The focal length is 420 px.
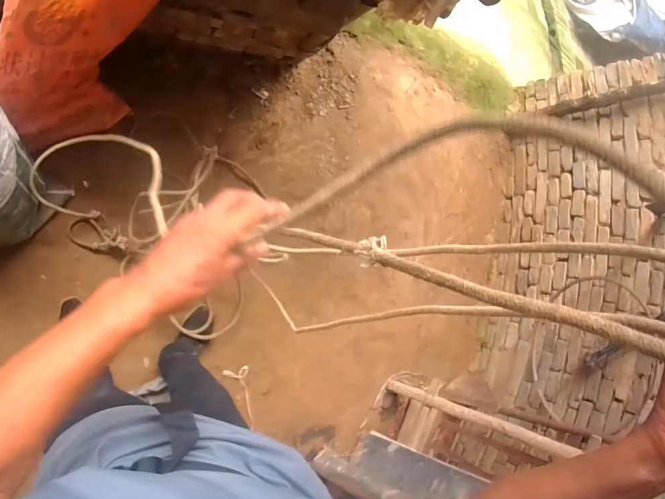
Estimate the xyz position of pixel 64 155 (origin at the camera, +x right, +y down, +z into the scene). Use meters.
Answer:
(-0.771, -0.311, 1.030)

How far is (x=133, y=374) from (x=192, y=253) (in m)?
1.08

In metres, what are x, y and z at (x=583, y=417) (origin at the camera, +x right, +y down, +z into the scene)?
(1.063, 0.601, 1.361)

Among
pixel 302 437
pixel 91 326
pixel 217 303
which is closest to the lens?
pixel 91 326

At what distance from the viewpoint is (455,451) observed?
1.83 m

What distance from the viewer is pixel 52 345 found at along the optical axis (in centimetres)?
26.3

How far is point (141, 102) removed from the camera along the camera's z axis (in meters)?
1.23

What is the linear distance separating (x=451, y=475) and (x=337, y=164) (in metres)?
1.24

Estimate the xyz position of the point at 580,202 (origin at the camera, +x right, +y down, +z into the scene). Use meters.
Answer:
(1.112, -0.239, 1.600)

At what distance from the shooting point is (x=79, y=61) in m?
0.82

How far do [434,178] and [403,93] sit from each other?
38.2 centimetres

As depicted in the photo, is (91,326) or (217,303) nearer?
(91,326)

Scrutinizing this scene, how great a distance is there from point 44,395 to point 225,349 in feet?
3.76

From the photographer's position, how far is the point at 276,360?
145.1 centimetres

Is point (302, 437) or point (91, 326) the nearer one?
point (91, 326)

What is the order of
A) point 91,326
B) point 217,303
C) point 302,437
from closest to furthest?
point 91,326
point 217,303
point 302,437

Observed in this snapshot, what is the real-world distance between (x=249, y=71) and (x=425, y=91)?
809mm

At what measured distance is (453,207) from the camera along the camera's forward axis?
185.0cm

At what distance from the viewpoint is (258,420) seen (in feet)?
4.70

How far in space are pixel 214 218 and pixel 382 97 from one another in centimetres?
142.4

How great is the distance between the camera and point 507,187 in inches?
76.68

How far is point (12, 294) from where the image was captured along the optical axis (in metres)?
0.98
